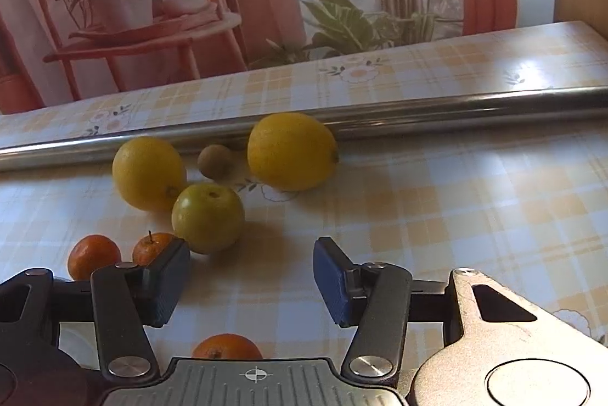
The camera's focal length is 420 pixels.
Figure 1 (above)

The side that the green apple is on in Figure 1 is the left.
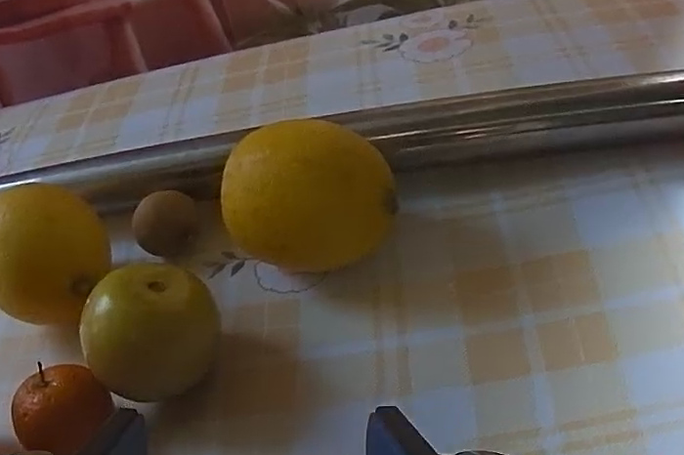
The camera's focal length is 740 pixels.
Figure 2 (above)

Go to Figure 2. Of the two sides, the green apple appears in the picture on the left.
